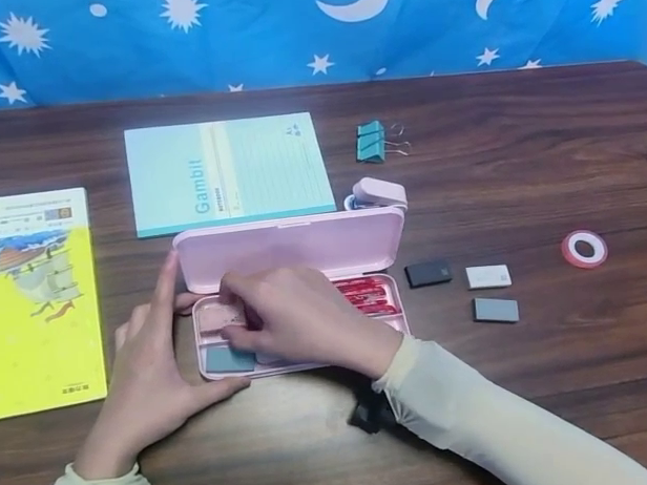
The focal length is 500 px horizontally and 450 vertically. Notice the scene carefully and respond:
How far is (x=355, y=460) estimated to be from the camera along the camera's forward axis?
442 millimetres

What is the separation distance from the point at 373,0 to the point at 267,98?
0.563 ft

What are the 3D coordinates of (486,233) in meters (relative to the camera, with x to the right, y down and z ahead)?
(0.176, -0.010, 0.550)

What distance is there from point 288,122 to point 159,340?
32.3 cm

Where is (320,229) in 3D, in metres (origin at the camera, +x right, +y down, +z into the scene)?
(-0.003, -0.012, 0.454)

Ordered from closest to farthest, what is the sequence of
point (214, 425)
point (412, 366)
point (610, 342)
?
point (412, 366) < point (214, 425) < point (610, 342)

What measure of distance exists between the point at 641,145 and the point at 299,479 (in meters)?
0.59

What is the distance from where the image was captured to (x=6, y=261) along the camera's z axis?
48.5 centimetres

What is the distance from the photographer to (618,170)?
0.62 metres

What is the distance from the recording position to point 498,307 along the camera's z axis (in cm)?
51.1

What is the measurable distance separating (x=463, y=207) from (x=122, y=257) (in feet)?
1.21

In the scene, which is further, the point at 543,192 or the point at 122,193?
the point at 543,192

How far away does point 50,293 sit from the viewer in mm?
475

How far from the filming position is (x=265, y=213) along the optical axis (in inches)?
21.14

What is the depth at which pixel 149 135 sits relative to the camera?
569 millimetres

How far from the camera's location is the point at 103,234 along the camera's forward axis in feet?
1.68

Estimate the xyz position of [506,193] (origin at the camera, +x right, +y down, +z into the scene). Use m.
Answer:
(0.208, -0.061, 0.584)

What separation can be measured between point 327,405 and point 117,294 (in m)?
0.24

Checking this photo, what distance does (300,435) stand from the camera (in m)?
0.45

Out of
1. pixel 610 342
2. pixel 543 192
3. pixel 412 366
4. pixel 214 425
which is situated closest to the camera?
pixel 412 366

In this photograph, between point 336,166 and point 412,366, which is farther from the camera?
point 336,166

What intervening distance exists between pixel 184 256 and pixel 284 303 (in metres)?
0.11

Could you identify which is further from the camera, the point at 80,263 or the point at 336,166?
the point at 336,166
